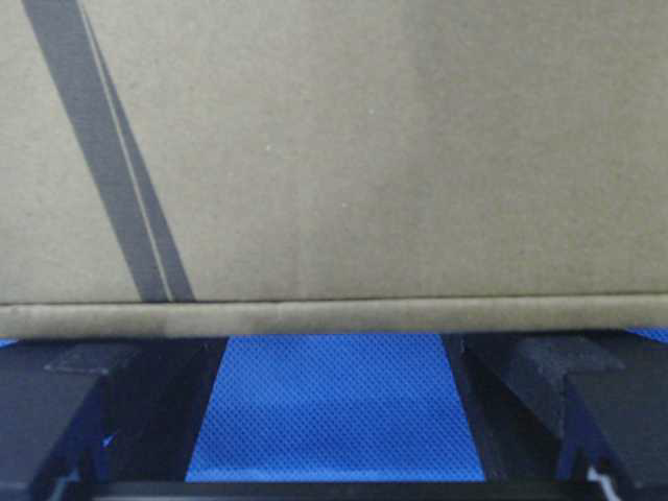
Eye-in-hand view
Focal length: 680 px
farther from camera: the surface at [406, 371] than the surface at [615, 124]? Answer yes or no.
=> yes
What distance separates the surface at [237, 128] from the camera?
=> Roughly 3.4 in.
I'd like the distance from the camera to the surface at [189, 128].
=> Depth: 3.4 in.
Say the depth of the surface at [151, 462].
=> The surface at [151, 462] sits about 4.7 in away.
